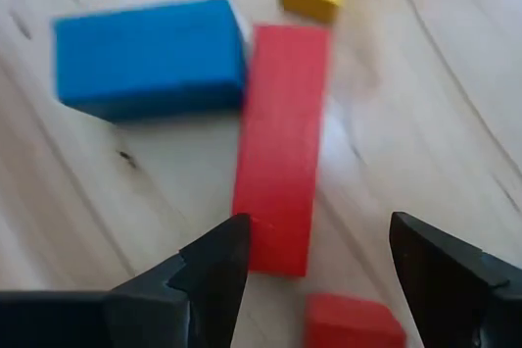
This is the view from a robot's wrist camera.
If you cut the photo vertically between the red block at (280,131) and the blue block at (150,62), would the blue block at (150,62) be on the left-hand piece?
Yes

Seen from the reverse side of a transparent slide of this photo, which side of the red block at (280,131) is the blue block at (150,62) on: left or right?
Right

